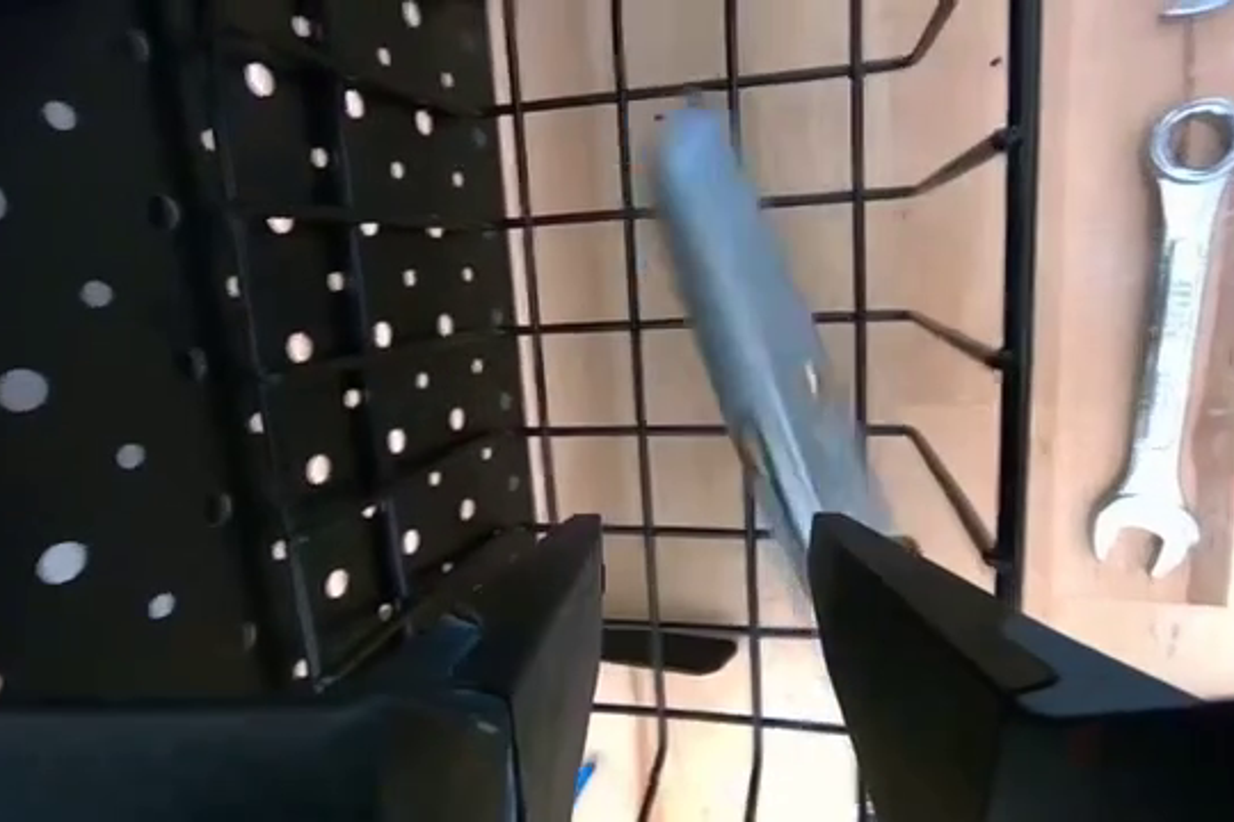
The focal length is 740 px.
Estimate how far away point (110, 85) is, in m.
0.114
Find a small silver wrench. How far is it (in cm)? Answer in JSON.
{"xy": [1146, 503], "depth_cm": 19.9}
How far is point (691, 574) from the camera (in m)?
0.247
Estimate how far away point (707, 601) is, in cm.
24.7
